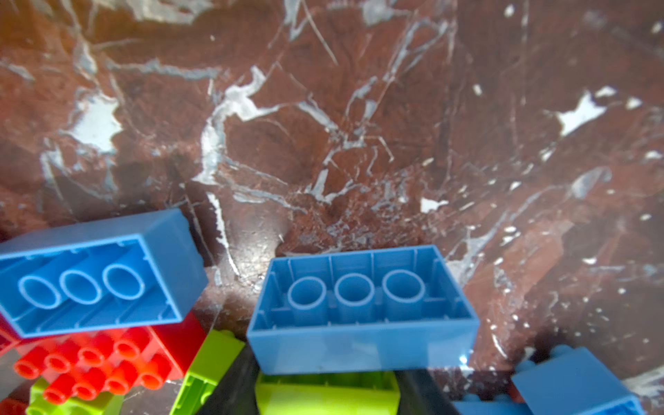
**Question:** From the camera, how far is point (x=577, y=49)? (in m) A rough figure will do. Leave out the unit.
**Answer:** 0.07

**Question:** Tell which is farther away: point (x=90, y=178) or point (x=398, y=314).
**Answer:** point (x=90, y=178)

**Question:** What's the camera depth reading for point (x=501, y=165)? (in m) A rough figure will do. Leave out the unit.
**Answer:** 0.08

**Question:** Estimate depth: point (x=383, y=116). (in m) A rough figure will do. Leave out the unit.
**Answer:** 0.07

**Question:** What's the distance between point (x=501, y=165) and point (x=398, y=314)? (in m) A rough figure will do. Leave out the unit.
**Answer:** 0.06

**Question:** What's the depth of point (x=328, y=194) in this frame? (in m) A rough figure will do. Leave out the unit.
**Answer:** 0.09

